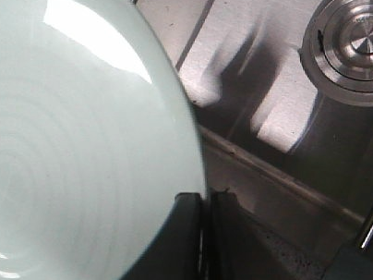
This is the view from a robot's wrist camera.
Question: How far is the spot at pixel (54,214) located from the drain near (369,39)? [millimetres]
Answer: 377

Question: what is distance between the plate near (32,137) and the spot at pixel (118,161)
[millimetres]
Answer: 39

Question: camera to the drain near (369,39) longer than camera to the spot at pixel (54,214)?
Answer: yep

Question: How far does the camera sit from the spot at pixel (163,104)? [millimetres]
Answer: 155

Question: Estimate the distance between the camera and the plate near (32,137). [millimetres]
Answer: 178

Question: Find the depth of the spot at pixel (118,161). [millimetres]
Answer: 163

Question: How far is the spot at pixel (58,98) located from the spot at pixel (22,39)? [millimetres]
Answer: 30

